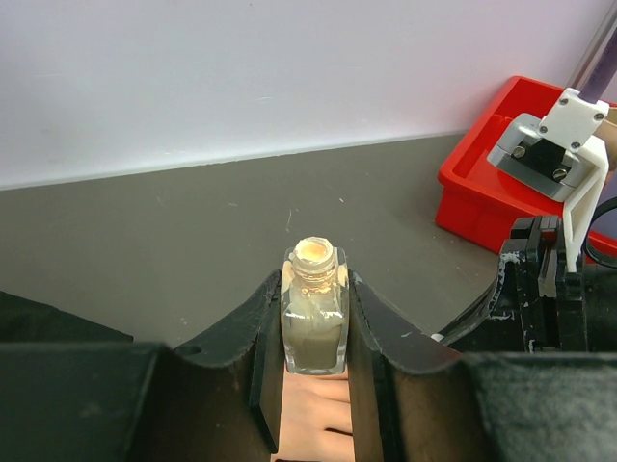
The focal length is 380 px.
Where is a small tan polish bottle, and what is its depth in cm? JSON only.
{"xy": [314, 323], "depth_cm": 9.4}
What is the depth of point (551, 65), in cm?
70.2
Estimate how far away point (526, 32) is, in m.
0.626
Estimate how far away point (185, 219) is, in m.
0.431
